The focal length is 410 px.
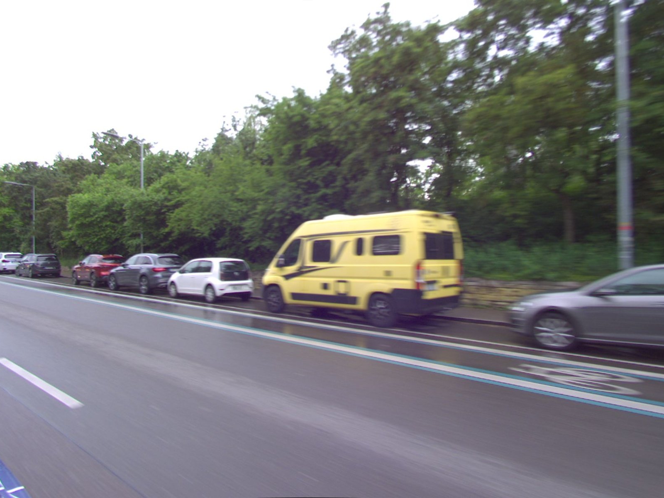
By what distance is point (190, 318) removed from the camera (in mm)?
14111

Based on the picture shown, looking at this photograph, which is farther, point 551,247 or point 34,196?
point 34,196

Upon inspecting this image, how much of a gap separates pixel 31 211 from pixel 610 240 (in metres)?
48.7

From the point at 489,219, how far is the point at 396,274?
6936mm

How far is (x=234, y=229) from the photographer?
19417 mm

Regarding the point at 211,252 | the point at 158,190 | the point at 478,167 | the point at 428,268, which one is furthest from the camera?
the point at 211,252

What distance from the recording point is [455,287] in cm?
970

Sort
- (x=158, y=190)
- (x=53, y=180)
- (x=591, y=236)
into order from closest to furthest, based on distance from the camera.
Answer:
1. (x=591, y=236)
2. (x=158, y=190)
3. (x=53, y=180)

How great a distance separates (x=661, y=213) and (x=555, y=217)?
244 centimetres

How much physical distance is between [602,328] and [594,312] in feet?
0.90

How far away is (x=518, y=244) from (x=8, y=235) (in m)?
54.3

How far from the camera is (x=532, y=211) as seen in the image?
14.3 metres

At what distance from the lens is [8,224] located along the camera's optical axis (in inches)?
1833

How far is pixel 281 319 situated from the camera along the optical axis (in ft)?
55.5

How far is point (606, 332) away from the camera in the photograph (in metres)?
6.55

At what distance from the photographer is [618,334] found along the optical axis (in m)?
6.46

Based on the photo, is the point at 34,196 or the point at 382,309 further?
the point at 34,196

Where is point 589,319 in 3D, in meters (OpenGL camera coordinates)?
(3.99, -1.06, -6.66)

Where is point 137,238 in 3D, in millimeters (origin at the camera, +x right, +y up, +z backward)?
(-12414, 661, -25736)

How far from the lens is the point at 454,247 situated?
9610 mm

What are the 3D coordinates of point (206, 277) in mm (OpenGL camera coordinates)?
(-4238, -919, -13730)

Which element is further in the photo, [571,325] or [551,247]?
[551,247]

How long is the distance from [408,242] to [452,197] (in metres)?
7.70
